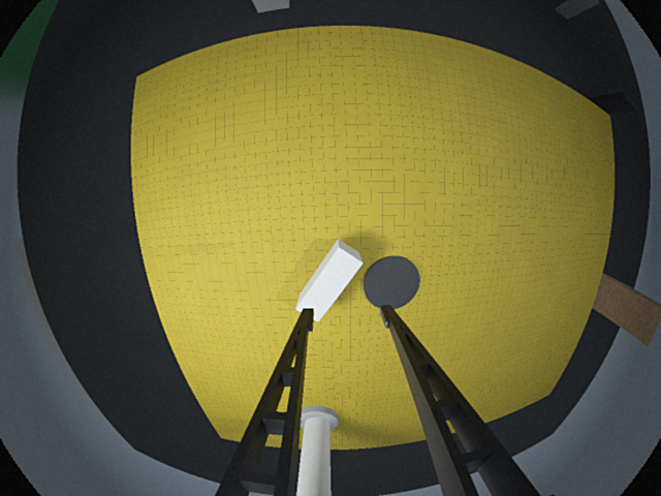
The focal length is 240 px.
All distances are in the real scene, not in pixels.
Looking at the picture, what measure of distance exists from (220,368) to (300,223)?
0.337 m

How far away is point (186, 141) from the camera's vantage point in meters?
0.288

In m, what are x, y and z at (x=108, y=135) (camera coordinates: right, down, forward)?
(-1.572, -0.795, 1.017)

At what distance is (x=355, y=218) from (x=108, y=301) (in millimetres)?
2251

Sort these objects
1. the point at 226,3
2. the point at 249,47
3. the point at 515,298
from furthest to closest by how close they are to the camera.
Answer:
1. the point at 226,3
2. the point at 515,298
3. the point at 249,47

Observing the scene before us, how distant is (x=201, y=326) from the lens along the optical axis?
1.216 ft

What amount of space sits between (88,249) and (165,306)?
76.19 inches

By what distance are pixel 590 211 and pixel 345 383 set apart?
668 mm

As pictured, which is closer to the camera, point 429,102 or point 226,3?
point 429,102

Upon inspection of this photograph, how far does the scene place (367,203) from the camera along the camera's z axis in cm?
31.2

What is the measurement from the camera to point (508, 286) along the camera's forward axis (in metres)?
0.345

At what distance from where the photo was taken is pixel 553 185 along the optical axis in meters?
0.293

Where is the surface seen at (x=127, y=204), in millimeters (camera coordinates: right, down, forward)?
(-1351, -292, 1152)

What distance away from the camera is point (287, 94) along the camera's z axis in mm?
273

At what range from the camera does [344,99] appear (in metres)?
0.275

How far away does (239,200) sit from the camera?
313 millimetres

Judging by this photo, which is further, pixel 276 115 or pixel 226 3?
pixel 226 3
